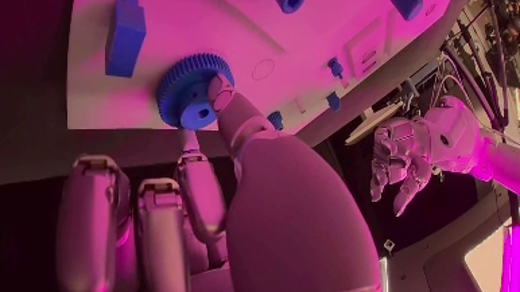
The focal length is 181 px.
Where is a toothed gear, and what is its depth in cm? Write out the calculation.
Position in the image: (194, 93)
Opposite edges: (173, 126), (212, 55)
Size in pixels = sqrt((212 - 173)^2 + (126 - 55)^2) = 81 px
Real size: about 5.0 cm
Distance from the camera = focal length * real size / size in pixels = 181 * 5.0 / 81 = 11.2 cm
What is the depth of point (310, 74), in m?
0.19
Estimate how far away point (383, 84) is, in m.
0.38
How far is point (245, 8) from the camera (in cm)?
7.9
